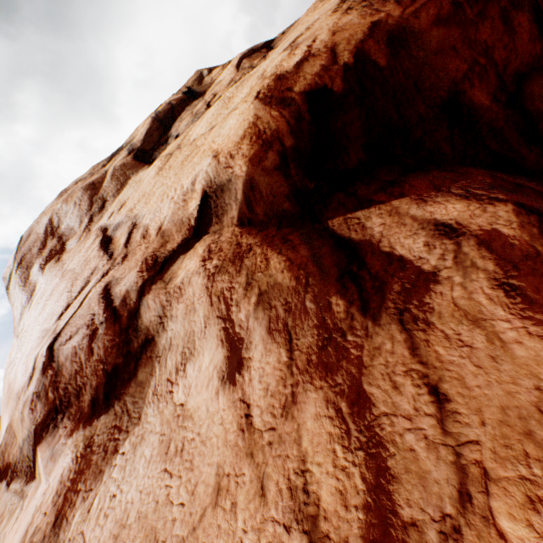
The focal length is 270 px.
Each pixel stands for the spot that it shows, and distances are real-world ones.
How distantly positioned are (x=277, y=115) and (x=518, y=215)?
9.18 ft

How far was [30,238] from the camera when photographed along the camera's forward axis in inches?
358

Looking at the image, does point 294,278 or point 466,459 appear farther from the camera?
point 294,278

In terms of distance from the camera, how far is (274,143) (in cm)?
343

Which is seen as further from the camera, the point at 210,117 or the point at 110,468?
the point at 210,117

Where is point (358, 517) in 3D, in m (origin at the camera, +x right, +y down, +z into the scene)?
(0.47, 1.33, 1.47)

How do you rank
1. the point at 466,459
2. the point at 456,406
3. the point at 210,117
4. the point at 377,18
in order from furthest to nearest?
1. the point at 210,117
2. the point at 377,18
3. the point at 456,406
4. the point at 466,459

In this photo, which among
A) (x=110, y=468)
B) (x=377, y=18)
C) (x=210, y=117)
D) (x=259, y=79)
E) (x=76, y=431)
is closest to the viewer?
(x=110, y=468)

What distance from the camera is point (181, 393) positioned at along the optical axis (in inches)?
110

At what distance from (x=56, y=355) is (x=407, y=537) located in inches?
173

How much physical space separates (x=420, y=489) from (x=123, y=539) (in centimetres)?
228

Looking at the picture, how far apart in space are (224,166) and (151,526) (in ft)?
11.9

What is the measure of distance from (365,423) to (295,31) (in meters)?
6.56

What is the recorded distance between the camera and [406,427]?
1.66 meters

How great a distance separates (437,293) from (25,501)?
533 centimetres

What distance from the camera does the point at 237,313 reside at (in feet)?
8.88

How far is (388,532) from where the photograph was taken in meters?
1.38

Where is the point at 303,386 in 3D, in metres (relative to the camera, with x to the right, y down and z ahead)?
(0.24, 0.88, 2.08)

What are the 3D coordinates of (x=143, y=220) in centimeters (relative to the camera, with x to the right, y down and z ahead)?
(-229, -92, 486)

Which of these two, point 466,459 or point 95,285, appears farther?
point 95,285

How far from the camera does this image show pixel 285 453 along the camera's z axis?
1.90 m

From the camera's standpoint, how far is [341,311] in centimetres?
232

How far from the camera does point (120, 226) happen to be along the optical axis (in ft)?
18.0
